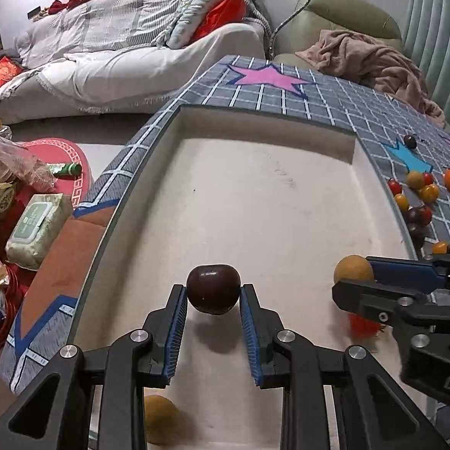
Query: Express, in the camera's frame, the shift needed to bring the round dark purple fruit at pixel <213, 288> to the location of the big white tray at pixel <265, 206>: left/right, up/down, forward/back. Report lengths in mm.
Result: right by 42 millimeters, up by 47 millimeters, forward by 77 millimeters
Query: which way should the round tan fruit at pixel <353, 269> move sideways to be horizontally centered in the image? one word please.
Result: left
Query: Does the round dark purple fruit at pixel <213, 288> exceed the width that fits between gripper fingers opened to 10 millimeters? True or false?
Result: true
Query: So to get the round tan fruit at pixel <353, 269> to the big white tray at pixel <265, 206>, are we moving it closer to the camera or farther from the camera?
Result: farther
